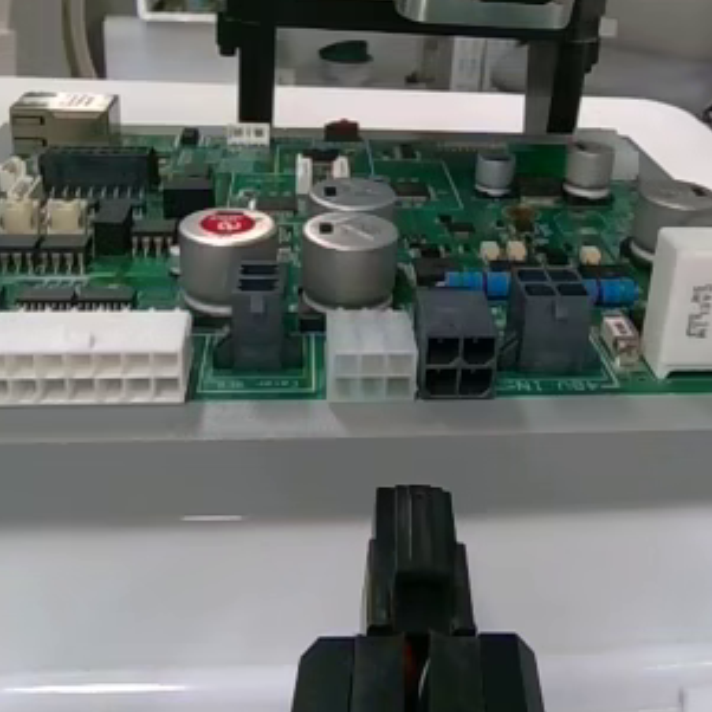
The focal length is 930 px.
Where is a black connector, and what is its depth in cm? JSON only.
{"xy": [464, 339], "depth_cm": 15.4}
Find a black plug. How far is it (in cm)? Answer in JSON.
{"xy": [415, 557], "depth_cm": 11.8}
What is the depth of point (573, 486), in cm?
15.5
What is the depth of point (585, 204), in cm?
24.4
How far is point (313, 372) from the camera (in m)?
0.16
